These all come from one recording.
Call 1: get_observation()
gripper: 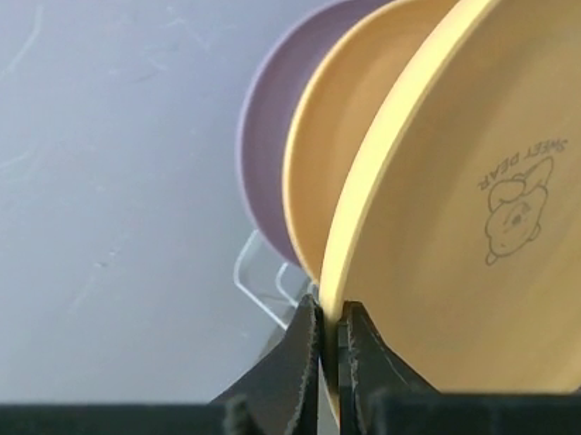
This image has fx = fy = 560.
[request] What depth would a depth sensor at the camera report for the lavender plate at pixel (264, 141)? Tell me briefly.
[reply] Somewhere near 34.5 centimetres.
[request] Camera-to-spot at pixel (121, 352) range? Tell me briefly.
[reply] I'd estimate 50.3 centimetres.
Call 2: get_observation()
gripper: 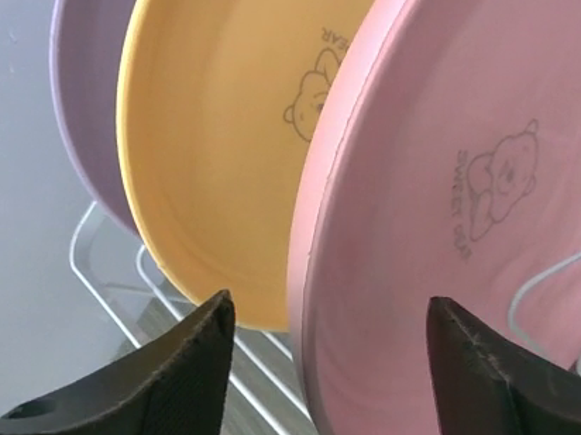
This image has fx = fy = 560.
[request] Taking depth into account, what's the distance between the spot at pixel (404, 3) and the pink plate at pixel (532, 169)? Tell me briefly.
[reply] Straight line: 9.8 centimetres.
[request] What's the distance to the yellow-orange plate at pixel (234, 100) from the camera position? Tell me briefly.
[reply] I'd say 21.1 centimetres.
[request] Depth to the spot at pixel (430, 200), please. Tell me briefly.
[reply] It's 14.8 centimetres away.
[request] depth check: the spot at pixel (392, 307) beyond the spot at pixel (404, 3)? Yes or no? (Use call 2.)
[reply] yes
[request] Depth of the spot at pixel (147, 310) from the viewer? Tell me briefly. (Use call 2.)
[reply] Depth: 42.5 centimetres.
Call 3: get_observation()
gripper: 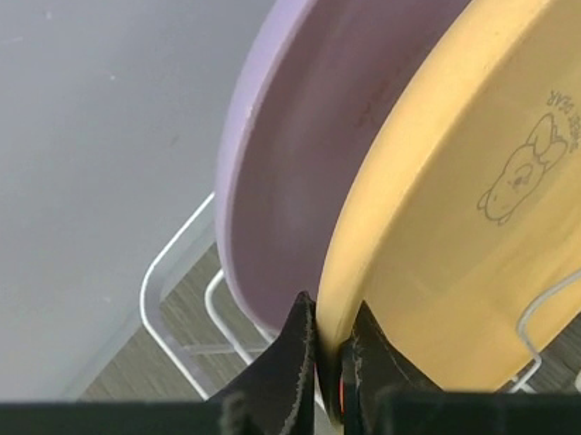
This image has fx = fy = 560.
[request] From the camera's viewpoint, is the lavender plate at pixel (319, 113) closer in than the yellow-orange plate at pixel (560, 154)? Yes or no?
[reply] yes
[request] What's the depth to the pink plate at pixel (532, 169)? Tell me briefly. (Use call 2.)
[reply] Close to 17.3 centimetres.
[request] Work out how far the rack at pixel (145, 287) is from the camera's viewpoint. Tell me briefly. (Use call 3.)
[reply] About 36.7 centimetres from the camera.
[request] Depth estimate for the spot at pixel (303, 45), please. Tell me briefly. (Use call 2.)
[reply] It's 21.9 centimetres away.
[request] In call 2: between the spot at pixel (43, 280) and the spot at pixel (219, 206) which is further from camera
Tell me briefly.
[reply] The spot at pixel (43, 280), by depth.
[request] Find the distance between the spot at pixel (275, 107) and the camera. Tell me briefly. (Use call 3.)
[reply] I'd estimate 13.4 centimetres.
